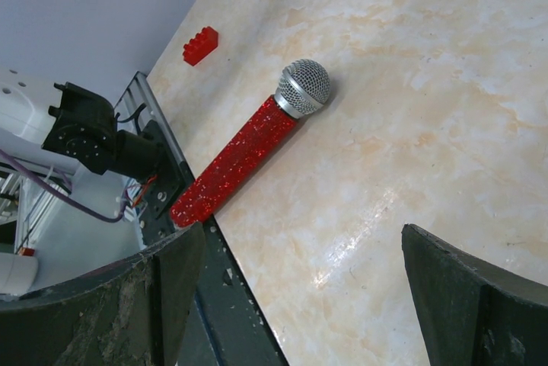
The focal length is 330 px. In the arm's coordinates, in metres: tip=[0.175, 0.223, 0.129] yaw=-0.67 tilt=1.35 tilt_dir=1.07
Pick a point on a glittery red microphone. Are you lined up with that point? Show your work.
Glittery red microphone: at (247, 149)
Going straight down, the gripper lands at: (402, 270)
Gap right in the picture: about -0.135 m
Gap up in the picture: about 0.130 m
Picture right, in the arm's axes = (cos(yaw), sin(yaw)) = (cos(-0.67), sin(-0.67)) = (0.784, -0.621)
Picture up, in the arm's axes = (-sin(yaw), cos(yaw)) = (0.621, 0.784)
Move = gap right * picture right + gap up * picture up = -0.135 * (0.784, -0.621) + 0.130 * (0.621, 0.784) = (-0.025, 0.186) m
New position = tip + move = (0.175, 0.223) + (-0.025, 0.186) = (0.150, 0.409) m
Distance to move = sqrt((-0.025)^2 + 0.186^2) = 0.188 m
Lined up (within 0.02 m)? 0.188 >= 0.02, so no
